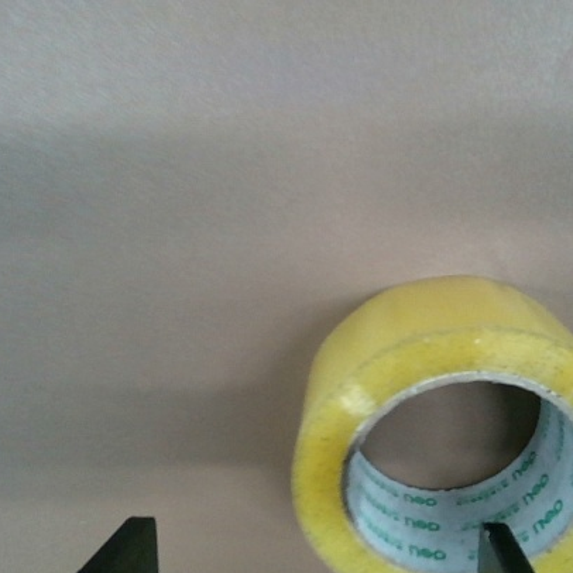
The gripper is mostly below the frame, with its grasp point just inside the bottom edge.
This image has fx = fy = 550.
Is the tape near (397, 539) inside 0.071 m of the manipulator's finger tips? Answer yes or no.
yes
